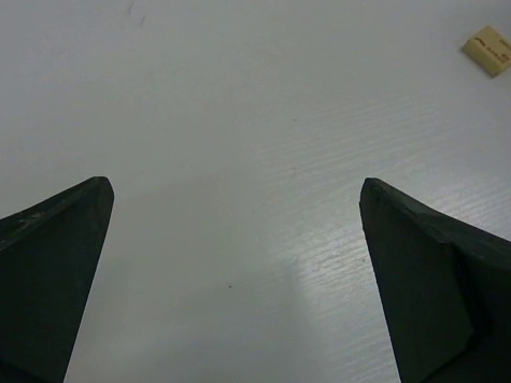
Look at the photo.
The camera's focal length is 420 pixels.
what's the forward distance to the tan eraser at (487,48) from the fingertips along the gripper's axis
(in centimetres) Digits only.
15.3
Sideways distance, fingertips to the tan eraser at (487,48) in centimetres? Digits only. Use signs: + is right.
+17.3
